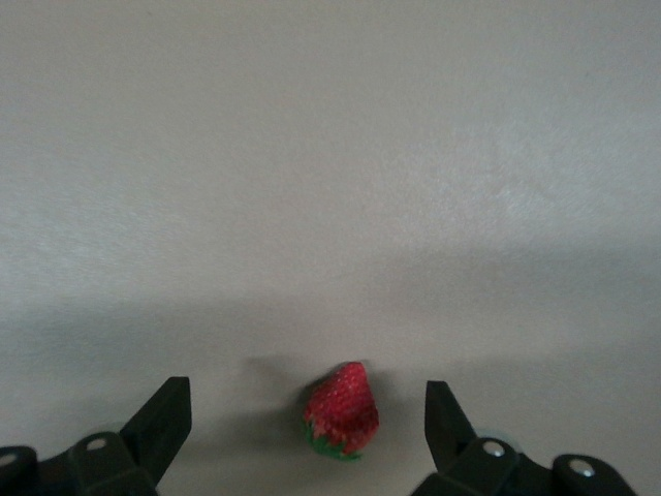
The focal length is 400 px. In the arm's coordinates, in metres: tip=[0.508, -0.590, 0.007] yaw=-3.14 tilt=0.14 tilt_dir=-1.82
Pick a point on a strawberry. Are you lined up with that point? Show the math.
Strawberry: at (341, 410)
Spot straight below the gripper: (308, 403)
Offset right in the image ≈ 0.013 m
Offset up in the image ≈ -0.001 m
Image right, in the arm's axes = (cos(yaw), sin(yaw)) = (cos(-3.14), sin(-3.14)) = (-1.000, -0.002)
Image up, in the arm's axes = (-sin(yaw), cos(yaw)) = (0.002, -1.000)
Move = offset right × image right + offset up × image up = 0.013 × (-1.000, -0.002) + (-0.001) × (0.002, -1.000) = (-0.013, 0.001) m
Target = tip + move = (0.508, -0.590) + (-0.013, 0.001) = (0.495, -0.589) m
Distance to move = √((-0.013)² + 0.001²) = 0.013 m
Lined up (within 0.02 m)? 0.013 < 0.02, so yes
